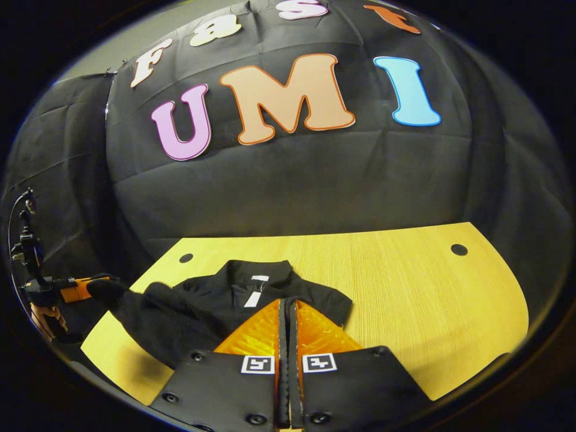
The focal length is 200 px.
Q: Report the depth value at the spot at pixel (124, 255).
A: 81.6 cm.
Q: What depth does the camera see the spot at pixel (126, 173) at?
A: 70.2 cm.
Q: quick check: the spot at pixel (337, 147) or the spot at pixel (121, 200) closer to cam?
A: The spot at pixel (337, 147).
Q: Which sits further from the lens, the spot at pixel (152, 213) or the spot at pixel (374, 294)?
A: The spot at pixel (152, 213).
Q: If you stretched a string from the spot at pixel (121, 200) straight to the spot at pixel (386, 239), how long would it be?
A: 124.3 cm.
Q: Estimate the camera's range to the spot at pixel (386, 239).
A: 54.9 cm.
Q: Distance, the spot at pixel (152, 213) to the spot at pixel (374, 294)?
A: 95.2 cm.
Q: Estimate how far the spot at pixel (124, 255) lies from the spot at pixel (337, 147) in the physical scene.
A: 120.7 cm.
